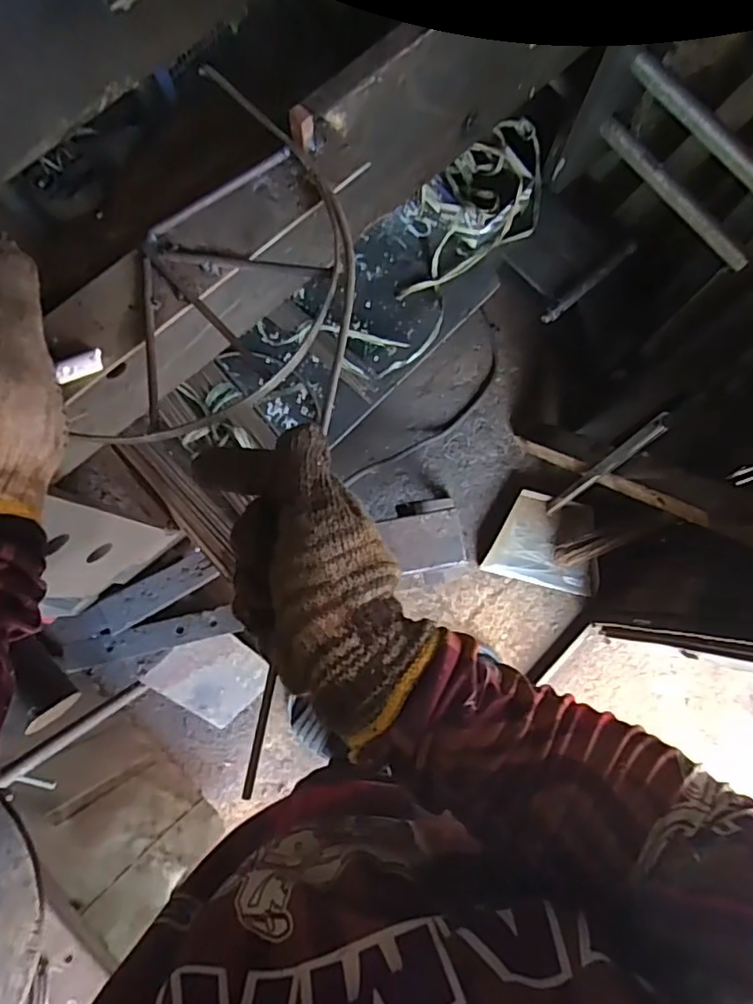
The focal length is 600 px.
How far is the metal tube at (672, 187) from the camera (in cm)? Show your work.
Endpoints: (604, 123), (743, 267)
Physical span ≈ 25.1 cm
Span in the image = √((743 - 604)² + (267 - 123)²) = 200 px
Distance from the camera = focal length × physical span / span in the image = 600 × 25.1 / 200 = 75.3 cm
